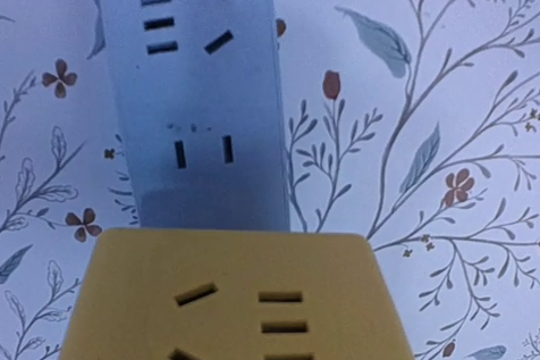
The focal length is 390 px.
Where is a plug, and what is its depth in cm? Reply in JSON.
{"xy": [190, 23], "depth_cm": 8.7}
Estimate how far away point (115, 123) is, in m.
0.124
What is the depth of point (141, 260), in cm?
6.9
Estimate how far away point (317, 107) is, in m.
0.123
